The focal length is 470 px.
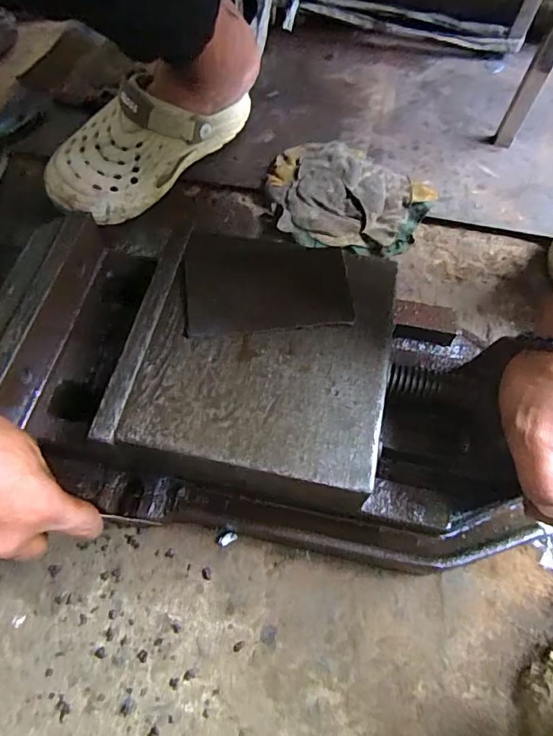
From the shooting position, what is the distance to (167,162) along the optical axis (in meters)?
0.511

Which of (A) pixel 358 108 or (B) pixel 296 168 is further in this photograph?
(A) pixel 358 108

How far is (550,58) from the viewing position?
50.9cm

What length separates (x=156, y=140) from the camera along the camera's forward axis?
19.38 inches

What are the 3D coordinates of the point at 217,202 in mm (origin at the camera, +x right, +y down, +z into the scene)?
(-69, -190, 550)

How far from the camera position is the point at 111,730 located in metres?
0.306

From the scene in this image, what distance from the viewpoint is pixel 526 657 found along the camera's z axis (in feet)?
1.082

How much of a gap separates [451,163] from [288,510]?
0.458 meters

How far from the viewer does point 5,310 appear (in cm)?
33.0

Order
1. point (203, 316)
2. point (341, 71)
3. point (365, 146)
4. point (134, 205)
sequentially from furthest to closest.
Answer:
point (341, 71), point (365, 146), point (134, 205), point (203, 316)

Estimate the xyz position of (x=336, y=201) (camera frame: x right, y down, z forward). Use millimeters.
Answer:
(63, -180, 526)

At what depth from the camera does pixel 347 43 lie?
677 millimetres

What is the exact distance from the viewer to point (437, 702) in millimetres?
318

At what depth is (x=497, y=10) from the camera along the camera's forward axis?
2.190 feet

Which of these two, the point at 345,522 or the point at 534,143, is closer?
the point at 345,522

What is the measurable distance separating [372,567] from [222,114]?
49.2cm

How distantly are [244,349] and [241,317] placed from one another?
25 millimetres

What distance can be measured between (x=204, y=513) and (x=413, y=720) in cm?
19.7

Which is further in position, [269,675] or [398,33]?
[398,33]

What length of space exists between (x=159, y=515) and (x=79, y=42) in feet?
2.339

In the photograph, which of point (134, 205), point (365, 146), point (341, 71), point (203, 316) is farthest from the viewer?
point (341, 71)

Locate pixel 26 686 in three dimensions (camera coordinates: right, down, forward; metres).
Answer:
(-0.178, 0.226, 0.317)

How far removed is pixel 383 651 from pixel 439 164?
0.516m
